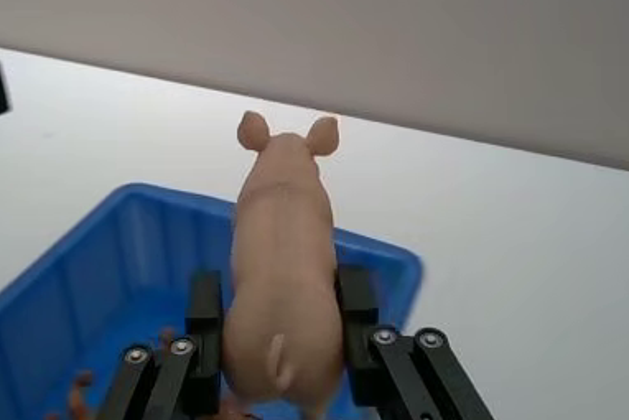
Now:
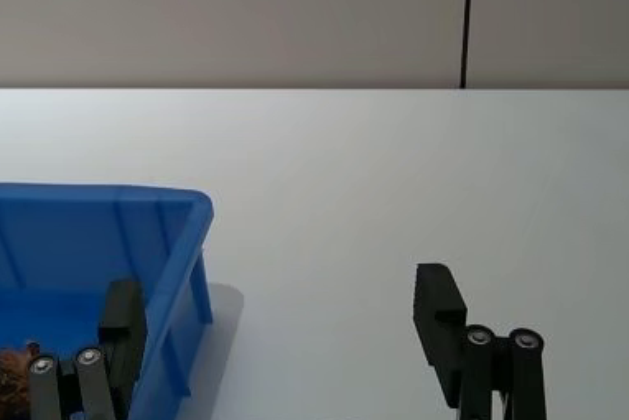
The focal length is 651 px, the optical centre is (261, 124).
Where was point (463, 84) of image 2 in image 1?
out of view
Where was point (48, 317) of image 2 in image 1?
hidden
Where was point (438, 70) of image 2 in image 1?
out of view
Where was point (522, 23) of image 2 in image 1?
out of view
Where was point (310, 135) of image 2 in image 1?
[502, 199]
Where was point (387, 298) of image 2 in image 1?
[584, 404]
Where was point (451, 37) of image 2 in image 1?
out of view
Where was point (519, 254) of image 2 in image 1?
out of view
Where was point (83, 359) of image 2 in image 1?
on the gripper
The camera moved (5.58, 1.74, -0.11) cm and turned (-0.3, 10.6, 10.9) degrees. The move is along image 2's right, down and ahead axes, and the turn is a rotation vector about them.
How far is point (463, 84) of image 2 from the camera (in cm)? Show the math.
Match in image 1: out of view, so can't triangulate
Depth ≈ 55.7 cm
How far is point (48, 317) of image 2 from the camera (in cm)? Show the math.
Match in image 1: hidden, so can't triangulate
Depth ≈ 36.1 cm
